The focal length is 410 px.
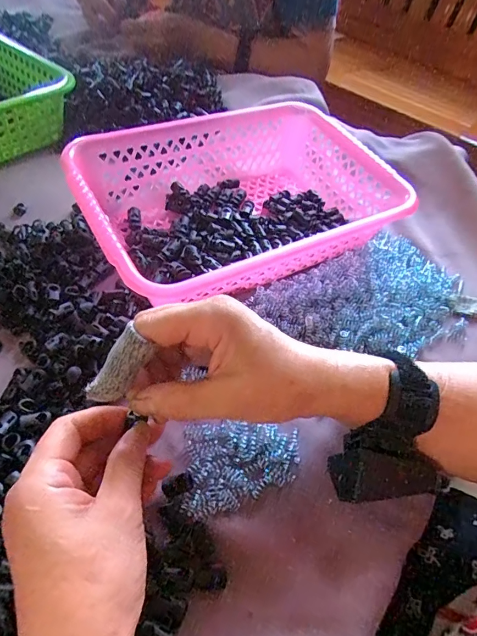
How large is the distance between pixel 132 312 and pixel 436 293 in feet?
0.99

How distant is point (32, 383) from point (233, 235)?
242 millimetres

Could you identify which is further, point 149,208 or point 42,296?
point 149,208

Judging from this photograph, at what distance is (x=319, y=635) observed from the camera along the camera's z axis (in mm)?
240

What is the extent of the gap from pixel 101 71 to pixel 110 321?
1.381ft

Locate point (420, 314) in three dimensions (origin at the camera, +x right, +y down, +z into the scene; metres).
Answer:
(0.177, -0.003, 0.401)

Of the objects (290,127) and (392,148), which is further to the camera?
(392,148)

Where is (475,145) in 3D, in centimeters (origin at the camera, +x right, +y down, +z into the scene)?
(67.8, -49.4, 117.9)

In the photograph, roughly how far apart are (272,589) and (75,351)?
218mm

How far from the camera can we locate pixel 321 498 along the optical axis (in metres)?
0.29

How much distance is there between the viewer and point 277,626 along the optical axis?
0.24m

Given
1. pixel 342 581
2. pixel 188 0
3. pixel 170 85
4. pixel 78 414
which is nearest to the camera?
pixel 78 414

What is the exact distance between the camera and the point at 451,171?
0.54m

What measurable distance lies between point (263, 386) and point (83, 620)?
129 millimetres

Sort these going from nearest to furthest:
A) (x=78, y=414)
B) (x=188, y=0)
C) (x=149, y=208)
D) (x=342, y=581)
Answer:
1. (x=78, y=414)
2. (x=342, y=581)
3. (x=149, y=208)
4. (x=188, y=0)

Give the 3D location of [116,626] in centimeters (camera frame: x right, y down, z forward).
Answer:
(-5.1, 12.8, 17.1)

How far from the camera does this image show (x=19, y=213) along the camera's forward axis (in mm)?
454

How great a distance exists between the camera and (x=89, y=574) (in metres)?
0.17

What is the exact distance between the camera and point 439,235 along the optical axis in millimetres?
498

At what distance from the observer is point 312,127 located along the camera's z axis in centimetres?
50.5

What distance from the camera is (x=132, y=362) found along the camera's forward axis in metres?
0.22

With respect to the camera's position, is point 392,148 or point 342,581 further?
point 392,148

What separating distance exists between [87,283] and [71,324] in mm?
57
